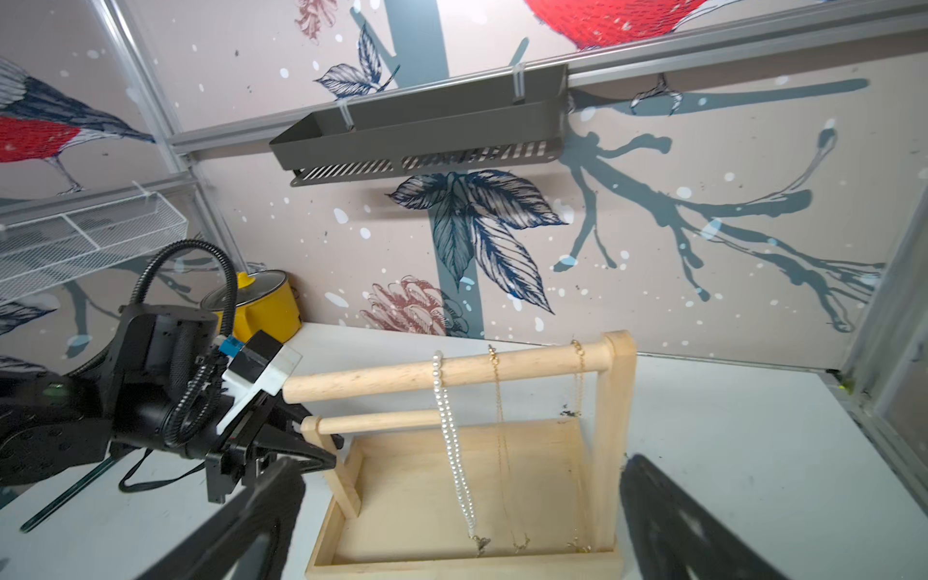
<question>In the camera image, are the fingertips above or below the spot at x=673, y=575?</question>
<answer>above</answer>
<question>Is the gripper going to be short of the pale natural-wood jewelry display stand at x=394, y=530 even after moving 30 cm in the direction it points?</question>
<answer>no</answer>
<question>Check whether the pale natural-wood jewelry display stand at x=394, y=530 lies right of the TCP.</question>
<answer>no</answer>
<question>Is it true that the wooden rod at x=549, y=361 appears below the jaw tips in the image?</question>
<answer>no</answer>
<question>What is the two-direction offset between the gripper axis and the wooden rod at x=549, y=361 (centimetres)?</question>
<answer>5.4 cm right; 4.3 cm down</answer>
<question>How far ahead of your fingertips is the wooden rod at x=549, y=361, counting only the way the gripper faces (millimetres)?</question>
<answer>102 mm</answer>
